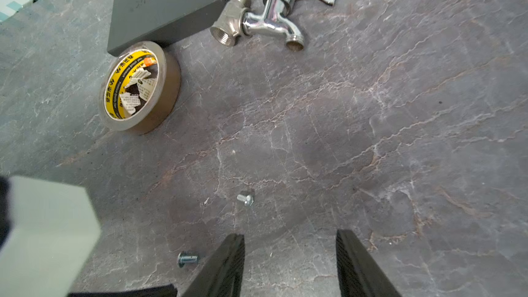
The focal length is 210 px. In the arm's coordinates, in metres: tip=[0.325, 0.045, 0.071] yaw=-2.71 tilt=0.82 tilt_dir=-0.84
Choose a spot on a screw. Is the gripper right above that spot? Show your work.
Screw: at (184, 258)
Where the gripper would land: (316, 232)
Gap right in the picture ~ -0.116 m
Gap up in the picture ~ -0.025 m
Picture right, in the arm's axes = (cos(yaw), sin(yaw)) = (cos(-2.71), sin(-2.71)) = (-0.908, -0.418)
Picture up, in the arm's axes = (-sin(yaw), cos(yaw)) = (0.418, -0.908)
Move = gap right * picture right + gap up * picture up = -0.116 * (-0.908, -0.418) + (-0.025) * (0.418, -0.908) = (0.095, 0.071) m
Goal = tip + move = (0.325, 0.045) + (0.095, 0.071) = (0.420, 0.116) m
Distance to move = sqrt(0.095**2 + 0.071**2) = 0.119 m
Lined up (within 0.02 m)? 0.119 >= 0.02, so no
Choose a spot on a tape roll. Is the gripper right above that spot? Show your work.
Tape roll: at (144, 62)
Where the gripper would land: (316, 232)
Gap right in the picture ~ -0.211 m
Gap up in the picture ~ 0.173 m
Picture right, in the arm's axes = (cos(yaw), sin(yaw)) = (cos(-2.71), sin(-2.71)) = (-0.908, -0.418)
Picture up, in the arm's axes = (-sin(yaw), cos(yaw)) = (0.418, -0.908)
Move = gap right * picture right + gap up * picture up = -0.211 * (-0.908, -0.418) + 0.173 * (0.418, -0.908) = (0.264, -0.069) m
Goal = tip + move = (0.325, 0.045) + (0.264, -0.069) = (0.589, -0.024) m
Distance to move = sqrt(0.264**2 + (-0.069)**2) = 0.273 m
Lined up (within 0.02 m)? 0.273 >= 0.02, so no
